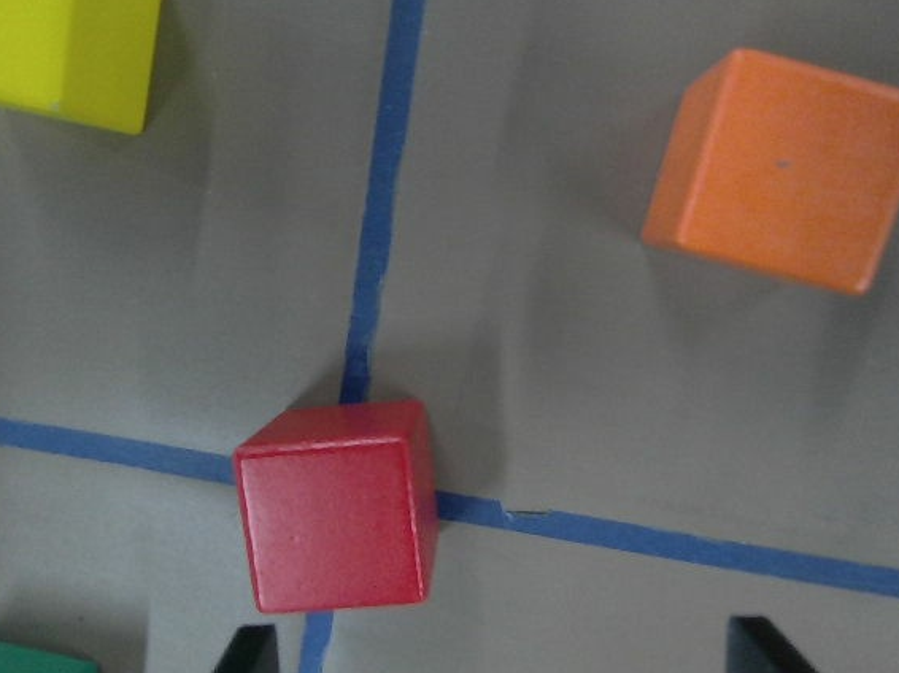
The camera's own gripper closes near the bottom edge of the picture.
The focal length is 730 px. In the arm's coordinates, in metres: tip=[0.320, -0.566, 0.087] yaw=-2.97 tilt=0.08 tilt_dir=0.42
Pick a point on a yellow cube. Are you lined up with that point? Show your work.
Yellow cube: at (67, 54)
Spot straight below the gripper: (500, 514)
Error right in the picture ≈ -0.109 m
Error up in the picture ≈ 0.138 m
Picture right, in the arm's axes = (cos(yaw), sin(yaw)) = (cos(-2.97), sin(-2.97)) = (-0.985, -0.171)
Picture up, in the arm's axes = (-sin(yaw), cos(yaw)) = (0.171, -0.985)
Move = error right × picture right + error up × picture up = -0.109 × (-0.985, -0.171) + 0.138 × (0.171, -0.985) = (0.131, -0.117) m
New position = tip + move = (0.320, -0.566) + (0.131, -0.117) = (0.451, -0.683) m
Length of the move = √(0.131² + (-0.117)²) = 0.176 m
Lined up (within 0.02 m)? 0.176 ≥ 0.02, so no
